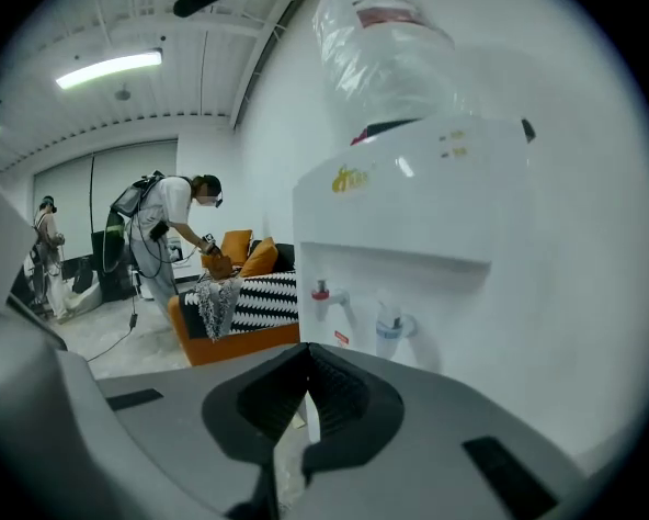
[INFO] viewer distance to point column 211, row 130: 80.5 in
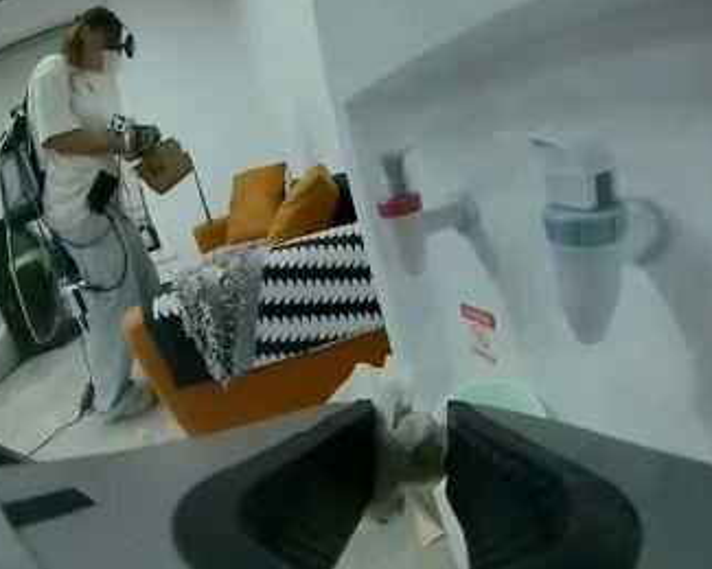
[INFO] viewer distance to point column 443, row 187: 7.8 in
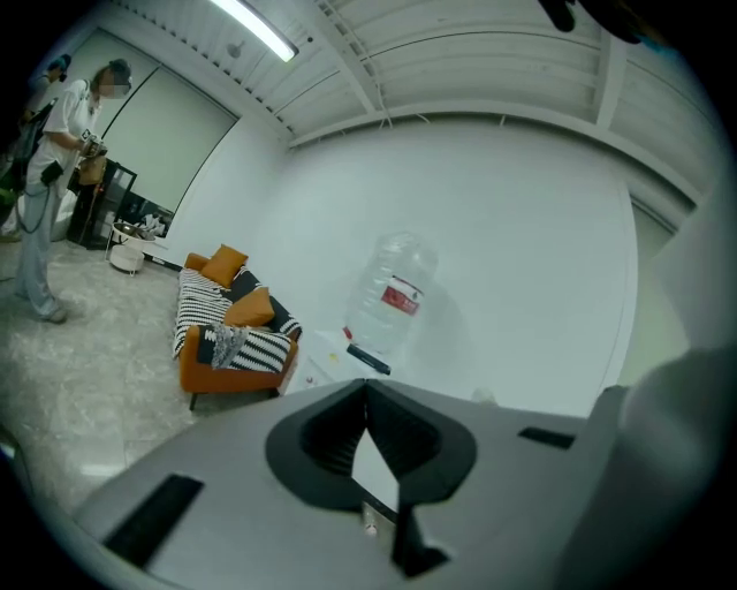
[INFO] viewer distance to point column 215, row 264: 62.5 in
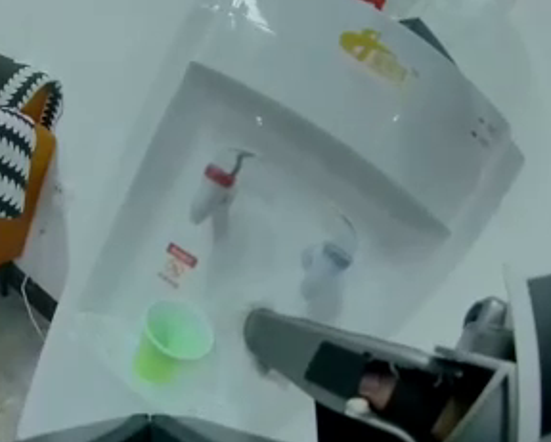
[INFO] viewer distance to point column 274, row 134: 10.3 in
